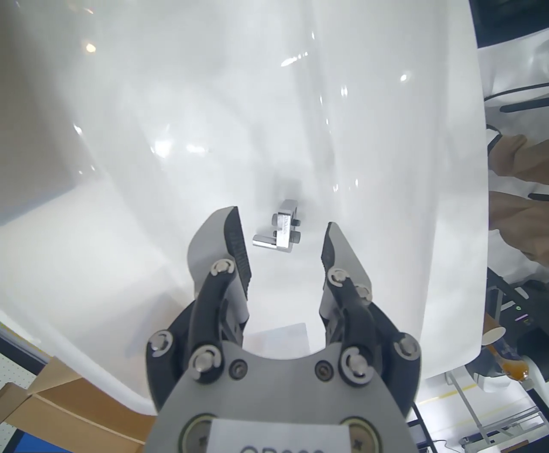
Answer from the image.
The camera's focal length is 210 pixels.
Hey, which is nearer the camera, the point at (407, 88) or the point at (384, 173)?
the point at (407, 88)

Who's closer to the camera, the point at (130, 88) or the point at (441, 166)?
the point at (130, 88)

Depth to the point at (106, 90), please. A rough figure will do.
roughly 13 centimetres

